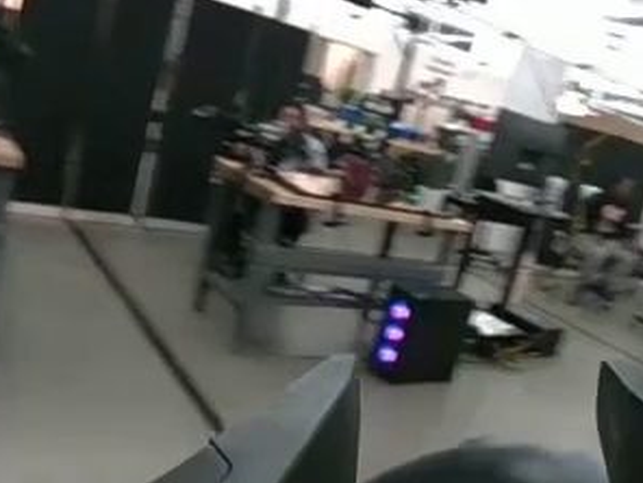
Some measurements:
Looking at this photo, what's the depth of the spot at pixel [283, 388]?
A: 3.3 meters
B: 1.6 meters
A: 3.3 meters
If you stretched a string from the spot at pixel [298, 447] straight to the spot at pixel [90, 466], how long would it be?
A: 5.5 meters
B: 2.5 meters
B: 2.5 meters
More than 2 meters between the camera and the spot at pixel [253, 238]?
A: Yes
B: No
A: Yes
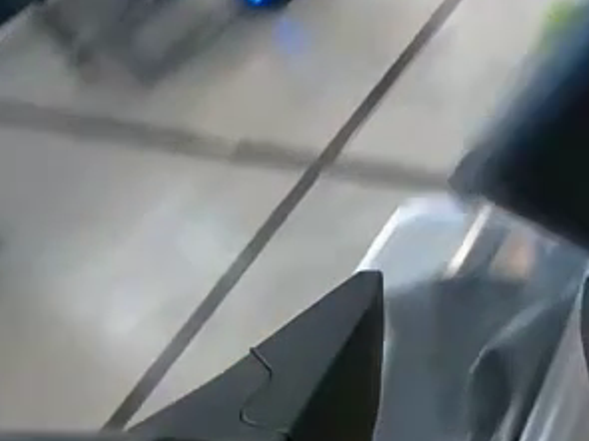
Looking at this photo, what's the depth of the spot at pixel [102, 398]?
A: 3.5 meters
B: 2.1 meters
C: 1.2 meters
B: 2.1 meters
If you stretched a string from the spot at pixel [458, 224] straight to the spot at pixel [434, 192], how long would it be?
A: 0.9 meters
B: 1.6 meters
B: 1.6 meters
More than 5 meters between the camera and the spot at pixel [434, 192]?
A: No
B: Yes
A: No
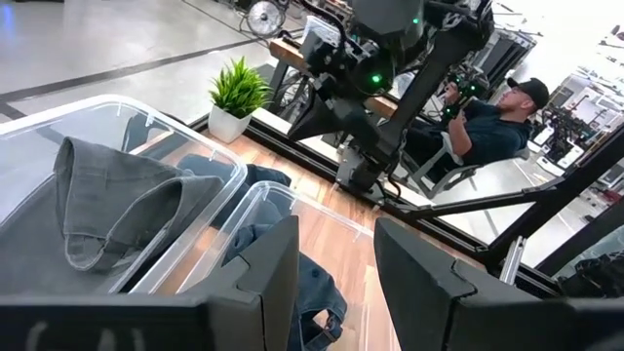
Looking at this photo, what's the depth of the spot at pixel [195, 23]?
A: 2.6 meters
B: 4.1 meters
B: 4.1 meters
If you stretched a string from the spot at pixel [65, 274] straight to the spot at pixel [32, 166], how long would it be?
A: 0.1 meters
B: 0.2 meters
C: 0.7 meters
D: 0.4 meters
A: 0.1 meters
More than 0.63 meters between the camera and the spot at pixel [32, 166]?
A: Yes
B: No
B: No
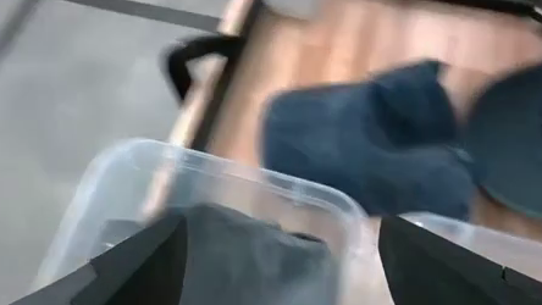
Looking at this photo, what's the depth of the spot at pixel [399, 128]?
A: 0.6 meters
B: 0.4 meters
B: 0.4 meters
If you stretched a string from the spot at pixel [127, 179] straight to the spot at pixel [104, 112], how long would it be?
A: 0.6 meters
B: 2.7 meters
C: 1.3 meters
C: 1.3 meters
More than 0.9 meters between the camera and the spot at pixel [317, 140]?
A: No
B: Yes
A: No
